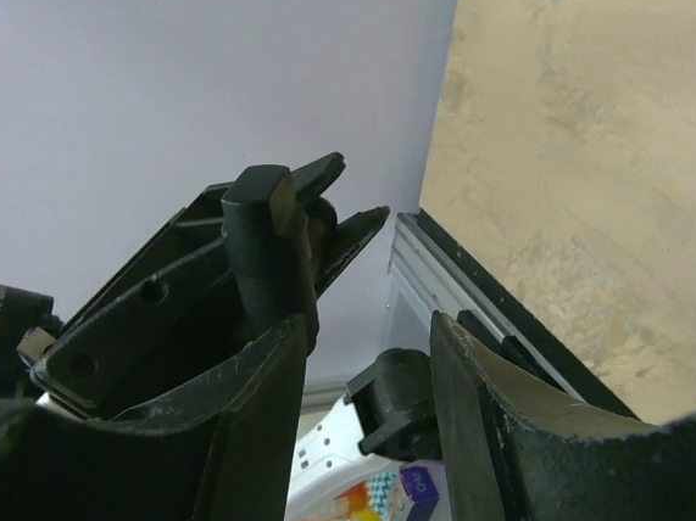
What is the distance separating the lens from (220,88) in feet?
1.67

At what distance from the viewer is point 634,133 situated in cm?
31.1

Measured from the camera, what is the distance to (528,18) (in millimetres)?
402

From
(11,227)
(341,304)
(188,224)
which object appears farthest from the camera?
(341,304)

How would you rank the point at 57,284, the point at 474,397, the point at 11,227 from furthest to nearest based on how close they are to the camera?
the point at 57,284 → the point at 11,227 → the point at 474,397

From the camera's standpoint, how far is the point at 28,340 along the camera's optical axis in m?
0.17

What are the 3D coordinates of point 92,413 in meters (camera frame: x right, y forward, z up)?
(-0.084, 0.159, -0.050)

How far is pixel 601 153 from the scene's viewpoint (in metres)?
0.34

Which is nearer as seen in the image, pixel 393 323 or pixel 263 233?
pixel 263 233

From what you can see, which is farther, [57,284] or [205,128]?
[57,284]

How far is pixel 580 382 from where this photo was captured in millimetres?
373

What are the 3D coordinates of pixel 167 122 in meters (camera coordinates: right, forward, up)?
(-0.189, 0.512, 0.145)

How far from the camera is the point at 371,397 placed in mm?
400

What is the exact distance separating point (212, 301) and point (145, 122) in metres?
0.40

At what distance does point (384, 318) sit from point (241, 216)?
631 mm

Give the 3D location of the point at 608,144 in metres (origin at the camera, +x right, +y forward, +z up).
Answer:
(0.185, 0.331, 0.083)

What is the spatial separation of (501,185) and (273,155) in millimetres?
263

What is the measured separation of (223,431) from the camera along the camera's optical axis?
7.1 cm

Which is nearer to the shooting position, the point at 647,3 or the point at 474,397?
the point at 474,397

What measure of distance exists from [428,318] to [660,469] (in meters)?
0.57

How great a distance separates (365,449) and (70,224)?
401 millimetres

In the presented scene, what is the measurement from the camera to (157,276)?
0.17 meters

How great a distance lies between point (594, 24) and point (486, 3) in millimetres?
148
